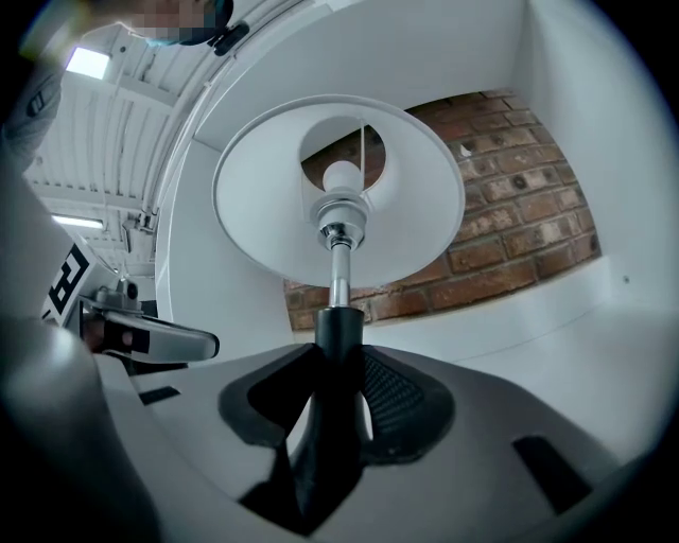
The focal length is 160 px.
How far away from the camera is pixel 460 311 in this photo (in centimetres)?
21.2

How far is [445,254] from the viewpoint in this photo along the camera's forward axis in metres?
0.283

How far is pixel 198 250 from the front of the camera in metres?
0.204

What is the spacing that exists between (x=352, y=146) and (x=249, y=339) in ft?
1.676

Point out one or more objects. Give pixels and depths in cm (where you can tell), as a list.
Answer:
- metal stem (340, 270): 12.3 cm
- bulb (340, 176)

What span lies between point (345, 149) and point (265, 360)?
49.2 centimetres

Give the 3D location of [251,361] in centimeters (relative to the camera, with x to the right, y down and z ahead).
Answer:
(-4.0, 4.2, 6.2)

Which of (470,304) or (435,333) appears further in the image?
(470,304)

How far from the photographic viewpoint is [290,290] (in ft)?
1.489

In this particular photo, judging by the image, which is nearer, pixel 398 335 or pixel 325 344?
pixel 325 344

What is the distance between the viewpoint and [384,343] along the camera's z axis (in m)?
0.257

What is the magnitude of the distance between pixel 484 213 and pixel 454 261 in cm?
11.8

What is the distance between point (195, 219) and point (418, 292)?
429 mm

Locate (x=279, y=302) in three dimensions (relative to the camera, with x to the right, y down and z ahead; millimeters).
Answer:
(-134, 74, 336)

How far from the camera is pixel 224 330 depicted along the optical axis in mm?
212

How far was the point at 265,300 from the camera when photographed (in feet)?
0.999

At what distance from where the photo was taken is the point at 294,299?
44.6 cm

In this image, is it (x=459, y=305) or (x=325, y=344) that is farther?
(x=459, y=305)
